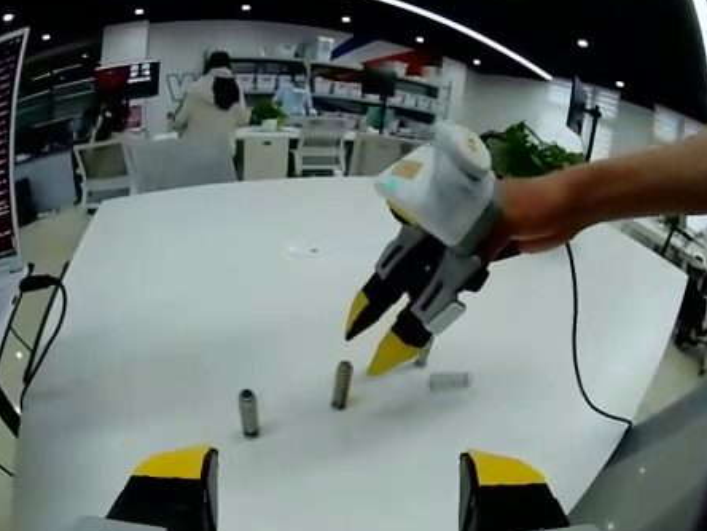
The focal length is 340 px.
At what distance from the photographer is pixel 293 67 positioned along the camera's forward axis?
4872mm

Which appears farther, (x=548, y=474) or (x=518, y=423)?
(x=518, y=423)

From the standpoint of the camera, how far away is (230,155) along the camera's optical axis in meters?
1.313

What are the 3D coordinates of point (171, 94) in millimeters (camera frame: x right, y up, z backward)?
(-3023, 2975, -4578)

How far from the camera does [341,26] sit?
4990mm

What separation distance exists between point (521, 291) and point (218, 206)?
75.9 cm

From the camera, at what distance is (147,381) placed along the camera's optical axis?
30.4cm

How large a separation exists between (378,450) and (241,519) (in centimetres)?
14.0

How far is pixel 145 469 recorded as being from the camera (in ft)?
0.235

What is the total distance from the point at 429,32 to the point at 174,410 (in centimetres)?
693.8

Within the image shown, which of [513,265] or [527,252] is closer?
[527,252]

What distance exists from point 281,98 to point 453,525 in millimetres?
4509

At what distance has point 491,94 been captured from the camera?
6078 millimetres

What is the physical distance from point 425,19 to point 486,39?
3.972 ft

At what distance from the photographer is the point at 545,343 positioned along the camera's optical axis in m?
0.458

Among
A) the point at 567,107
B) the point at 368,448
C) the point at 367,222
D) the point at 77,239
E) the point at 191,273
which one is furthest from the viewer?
the point at 567,107

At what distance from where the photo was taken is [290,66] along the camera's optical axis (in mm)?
4846

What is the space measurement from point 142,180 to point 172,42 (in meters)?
5.221

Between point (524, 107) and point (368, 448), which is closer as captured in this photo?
point (368, 448)

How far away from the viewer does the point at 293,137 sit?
2919 millimetres

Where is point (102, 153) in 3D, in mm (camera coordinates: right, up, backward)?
(-1705, 824, -1759)

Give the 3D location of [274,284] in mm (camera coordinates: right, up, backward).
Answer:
(-124, -29, -521)

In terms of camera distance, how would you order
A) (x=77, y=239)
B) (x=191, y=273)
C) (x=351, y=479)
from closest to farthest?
(x=351, y=479) → (x=191, y=273) → (x=77, y=239)
